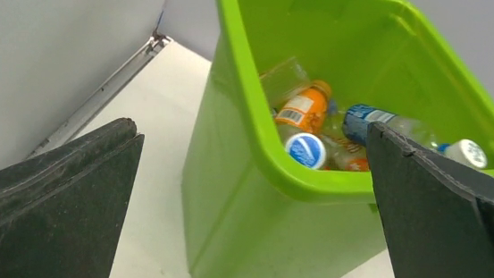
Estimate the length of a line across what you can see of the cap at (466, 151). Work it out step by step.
Actual span ≈ 3.5 cm
Edges: (449, 145), (487, 159)
Apparent span = √((487 - 449)² + (159 - 145)²) = 40 px
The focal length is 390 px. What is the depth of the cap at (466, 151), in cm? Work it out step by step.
Distance from the camera = focal length × actual span / apparent span = 390 × 3.5 / 40 = 34.1 cm
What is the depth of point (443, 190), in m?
0.083
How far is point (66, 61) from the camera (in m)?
0.552
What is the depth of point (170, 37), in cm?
90.1
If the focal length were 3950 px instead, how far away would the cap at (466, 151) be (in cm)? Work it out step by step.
Distance from the camera = focal length × actual span / apparent span = 3950 × 3.5 / 40 = 345.6 cm
